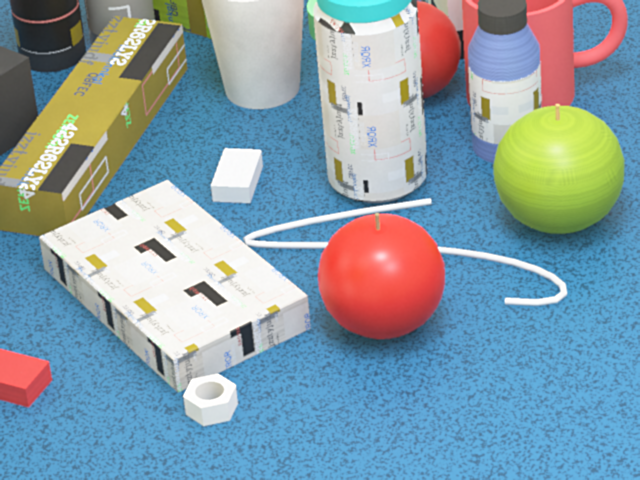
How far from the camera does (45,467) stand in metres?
1.427

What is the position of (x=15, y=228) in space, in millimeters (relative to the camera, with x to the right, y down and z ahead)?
(-187, -7, 1605)

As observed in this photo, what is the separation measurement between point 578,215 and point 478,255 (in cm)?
6.5

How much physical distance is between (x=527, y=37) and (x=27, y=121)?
1.092ft

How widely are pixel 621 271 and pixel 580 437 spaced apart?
15.1 cm

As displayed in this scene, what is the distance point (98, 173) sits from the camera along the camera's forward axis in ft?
5.329

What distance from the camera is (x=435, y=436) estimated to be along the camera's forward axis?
4.671ft

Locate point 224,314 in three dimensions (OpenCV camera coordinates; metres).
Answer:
(-0.054, 0.042, 1.484)

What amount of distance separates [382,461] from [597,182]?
230 mm

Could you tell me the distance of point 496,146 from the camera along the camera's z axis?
1622 mm

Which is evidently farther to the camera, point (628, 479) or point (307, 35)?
point (307, 35)

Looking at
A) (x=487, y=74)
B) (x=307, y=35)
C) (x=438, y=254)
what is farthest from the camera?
(x=307, y=35)

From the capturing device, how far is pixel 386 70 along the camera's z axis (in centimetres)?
154.3

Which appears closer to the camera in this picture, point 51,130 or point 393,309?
point 393,309

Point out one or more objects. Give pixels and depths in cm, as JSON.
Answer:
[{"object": "box", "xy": [175, 284], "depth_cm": 151.0}]

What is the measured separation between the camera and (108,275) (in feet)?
4.995

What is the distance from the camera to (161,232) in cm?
155.3

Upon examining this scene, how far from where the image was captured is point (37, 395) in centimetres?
147.6
